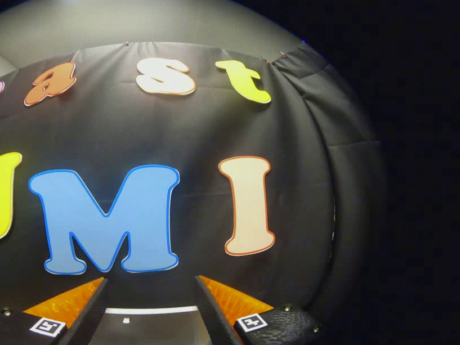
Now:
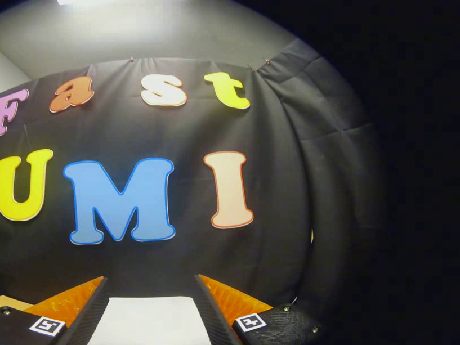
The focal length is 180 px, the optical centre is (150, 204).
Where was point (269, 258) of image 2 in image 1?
[285, 284]
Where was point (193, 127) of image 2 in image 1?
[205, 122]
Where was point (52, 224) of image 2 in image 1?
[25, 248]
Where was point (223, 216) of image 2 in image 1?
[239, 241]
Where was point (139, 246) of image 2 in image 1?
[133, 277]
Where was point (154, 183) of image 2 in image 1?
[152, 200]
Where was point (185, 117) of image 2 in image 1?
[194, 110]
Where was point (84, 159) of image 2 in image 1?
[58, 167]
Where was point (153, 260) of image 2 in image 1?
[149, 296]
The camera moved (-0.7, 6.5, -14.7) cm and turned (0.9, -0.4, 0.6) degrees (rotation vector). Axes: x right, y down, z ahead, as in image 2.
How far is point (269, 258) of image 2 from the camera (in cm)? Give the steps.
In image 1: (285, 284)
Lens distortion: too large to triangulate
Depth ≈ 53.9 cm
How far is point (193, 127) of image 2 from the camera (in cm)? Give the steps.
In image 1: (205, 122)
Lens distortion: too large to triangulate
Depth ≈ 54.7 cm
